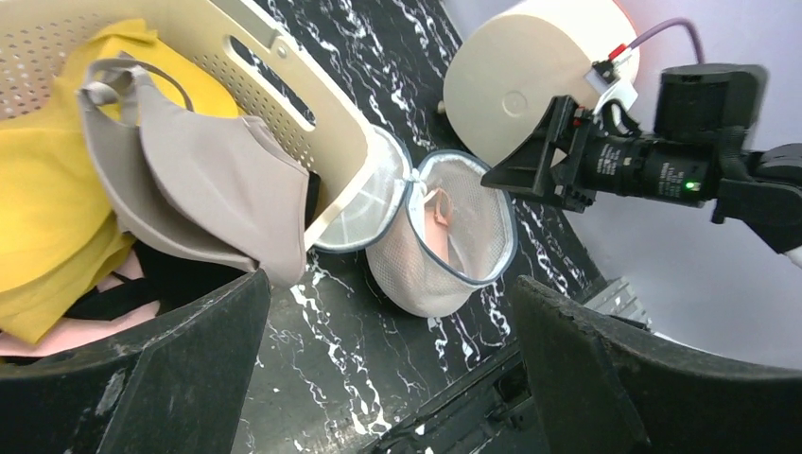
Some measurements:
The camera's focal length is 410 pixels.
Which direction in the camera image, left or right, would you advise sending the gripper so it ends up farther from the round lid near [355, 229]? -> Right.
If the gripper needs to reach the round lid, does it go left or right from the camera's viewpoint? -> Left.
